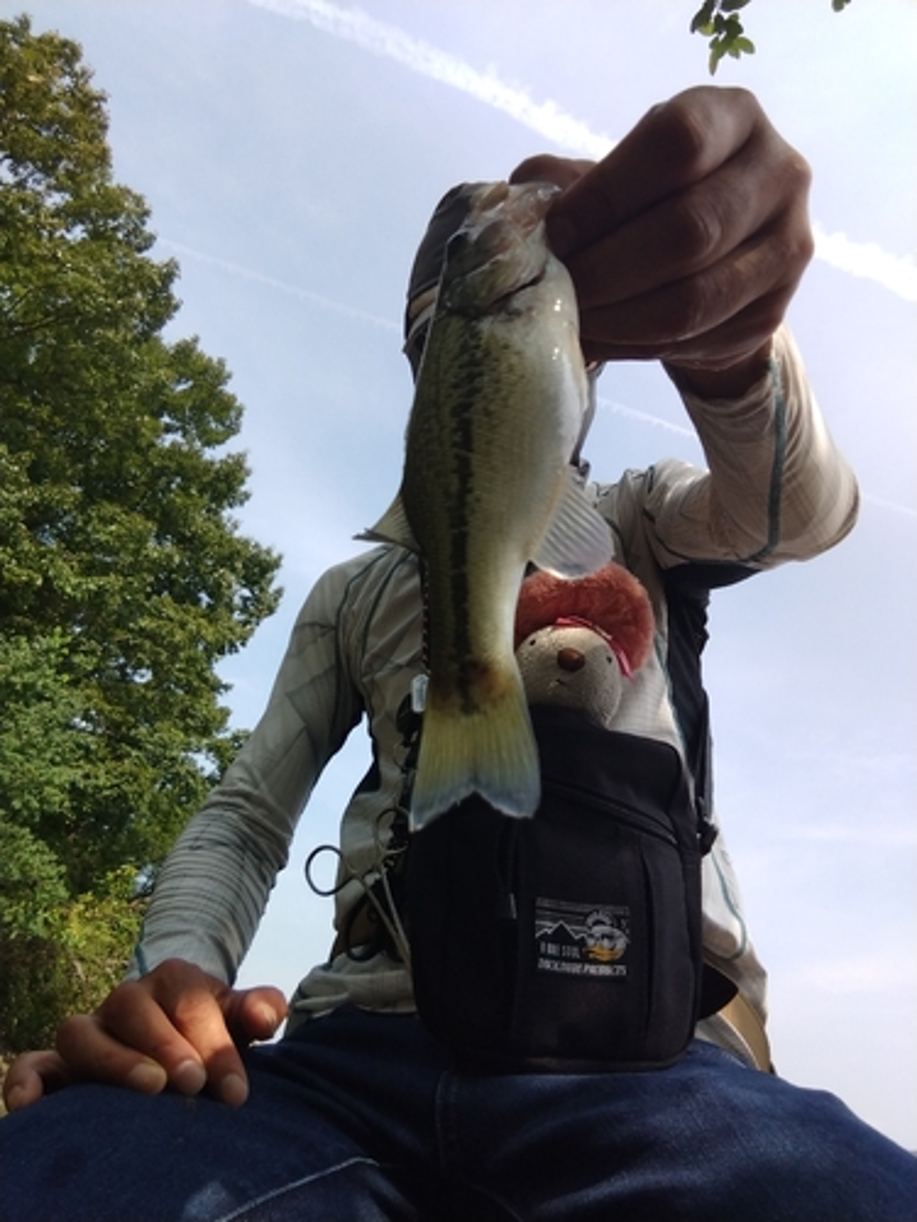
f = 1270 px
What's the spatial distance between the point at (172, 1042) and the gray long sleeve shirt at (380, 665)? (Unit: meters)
0.318 meters
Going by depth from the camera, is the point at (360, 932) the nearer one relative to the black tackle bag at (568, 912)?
No
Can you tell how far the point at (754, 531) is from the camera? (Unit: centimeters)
80.8 centimeters
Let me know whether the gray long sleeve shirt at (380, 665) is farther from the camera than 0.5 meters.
Yes
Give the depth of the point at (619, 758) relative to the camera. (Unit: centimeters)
72.9 centimeters
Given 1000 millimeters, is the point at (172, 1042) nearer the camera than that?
Yes
